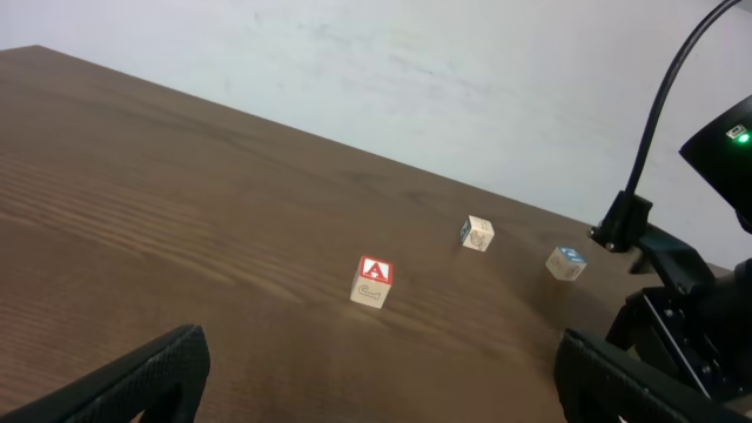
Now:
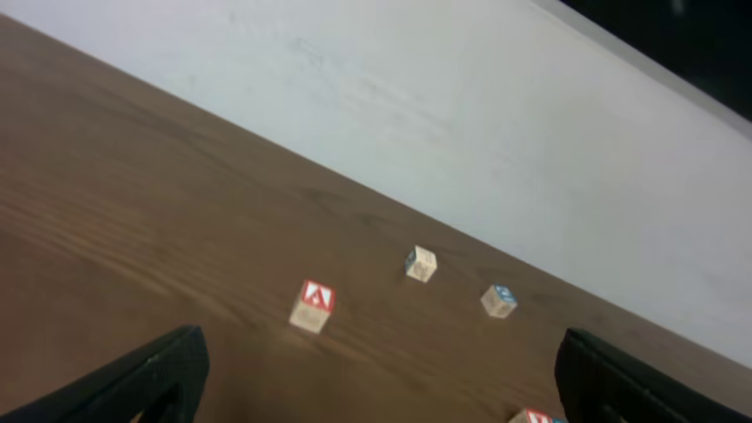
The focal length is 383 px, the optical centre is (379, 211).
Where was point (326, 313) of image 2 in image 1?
[386, 286]
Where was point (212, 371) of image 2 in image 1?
[281, 350]
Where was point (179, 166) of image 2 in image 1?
[224, 164]
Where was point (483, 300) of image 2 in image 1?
[548, 264]
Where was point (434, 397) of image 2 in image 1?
[510, 364]
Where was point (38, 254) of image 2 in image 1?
[108, 254]
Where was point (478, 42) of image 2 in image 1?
out of view
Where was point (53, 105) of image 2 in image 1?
[106, 122]
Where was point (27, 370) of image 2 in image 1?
[112, 357]
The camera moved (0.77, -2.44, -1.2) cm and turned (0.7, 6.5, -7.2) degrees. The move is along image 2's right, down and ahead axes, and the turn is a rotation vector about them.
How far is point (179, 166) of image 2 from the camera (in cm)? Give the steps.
Same point in image 1: (224, 164)
Lens distortion: small
Corrected for the turn = (224, 164) rotated by (-0.7, -6.5, 7.2) degrees = (179, 143)
Disparity in y = 143 - 166 = -23 px
Pixels from centre = 143 - 211 = -68 px
Depth = (focal length * move down - pixels from centre * move ahead) / disparity = (383 * (-2.44) - (-68) * (-1.2)) / (-23) = (-934.52 - 81.6) / (-23) = -1016.12 / (-23) = 44.2 cm
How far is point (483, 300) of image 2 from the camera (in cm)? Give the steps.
Same point in image 1: (548, 264)
Lens distortion: small
Corrected for the turn = (548, 264) rotated by (-0.7, -6.5, 7.2) degrees = (491, 284)
Disparity in y = 284 - 300 = -16 px
Pixels from centre = 284 - 211 = 73 px
Depth = (focal length * move down - pixels from centre * move ahead) / disparity = (383 * (-2.44) - 73 * (-1.2)) / (-16) = (-934.52 - (-87.6)) / (-16) = -846.92 / (-16) = 52.9 cm
